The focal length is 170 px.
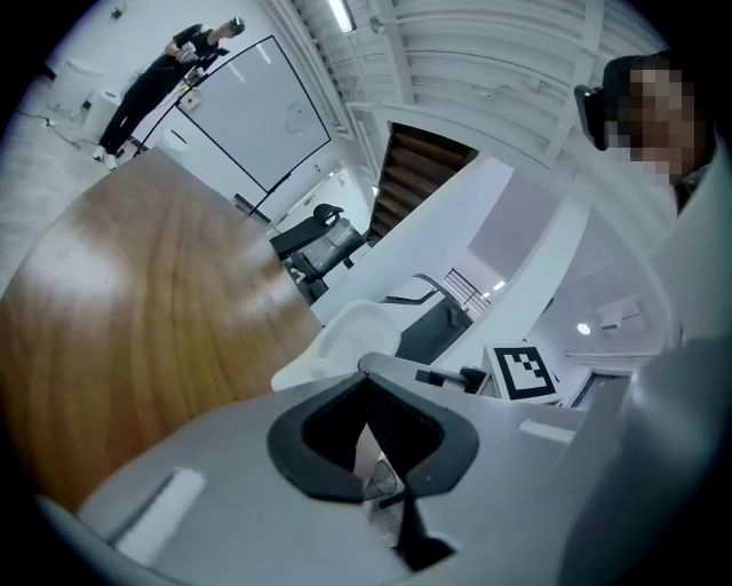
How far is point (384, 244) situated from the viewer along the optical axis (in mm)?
1248

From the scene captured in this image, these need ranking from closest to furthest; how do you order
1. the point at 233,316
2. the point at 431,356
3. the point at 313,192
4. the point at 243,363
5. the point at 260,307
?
the point at 243,363 < the point at 233,316 < the point at 260,307 < the point at 431,356 < the point at 313,192

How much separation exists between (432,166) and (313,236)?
2.00m

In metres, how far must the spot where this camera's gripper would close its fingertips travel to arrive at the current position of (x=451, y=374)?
0.07

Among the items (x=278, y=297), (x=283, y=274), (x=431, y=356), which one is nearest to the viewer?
(x=278, y=297)

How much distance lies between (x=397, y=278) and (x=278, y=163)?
1597mm

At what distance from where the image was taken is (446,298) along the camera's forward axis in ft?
4.06

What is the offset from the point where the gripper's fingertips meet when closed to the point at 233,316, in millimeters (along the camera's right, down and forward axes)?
(-226, -11, 134)

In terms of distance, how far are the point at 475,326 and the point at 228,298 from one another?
980 millimetres

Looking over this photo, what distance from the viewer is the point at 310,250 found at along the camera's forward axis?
97.02 inches

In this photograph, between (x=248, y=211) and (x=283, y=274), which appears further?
(x=248, y=211)

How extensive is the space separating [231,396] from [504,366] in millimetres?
277

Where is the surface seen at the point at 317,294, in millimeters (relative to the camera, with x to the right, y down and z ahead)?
(-588, 44, 2055)

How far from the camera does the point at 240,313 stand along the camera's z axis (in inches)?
10.39

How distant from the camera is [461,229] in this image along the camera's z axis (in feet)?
6.86

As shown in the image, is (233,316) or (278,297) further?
(278,297)

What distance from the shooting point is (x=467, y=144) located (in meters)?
1.28

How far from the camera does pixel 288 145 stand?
1.26 meters

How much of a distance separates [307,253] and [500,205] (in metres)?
3.75

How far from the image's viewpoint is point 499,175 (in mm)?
1692

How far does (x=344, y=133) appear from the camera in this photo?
2492 mm

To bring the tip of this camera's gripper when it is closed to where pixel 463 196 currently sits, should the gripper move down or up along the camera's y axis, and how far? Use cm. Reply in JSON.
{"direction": "up", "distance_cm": 96.3}

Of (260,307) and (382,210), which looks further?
(382,210)

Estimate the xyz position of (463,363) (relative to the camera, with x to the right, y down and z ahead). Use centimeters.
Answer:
(46.1, 34.1, 71.4)

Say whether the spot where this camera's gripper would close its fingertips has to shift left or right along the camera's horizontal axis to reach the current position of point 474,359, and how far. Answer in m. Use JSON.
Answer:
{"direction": "right", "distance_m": 0.500}

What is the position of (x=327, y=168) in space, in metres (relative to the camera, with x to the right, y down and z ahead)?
(-0.778, -2.511, 3.067)

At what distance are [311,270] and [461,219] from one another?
2.02m
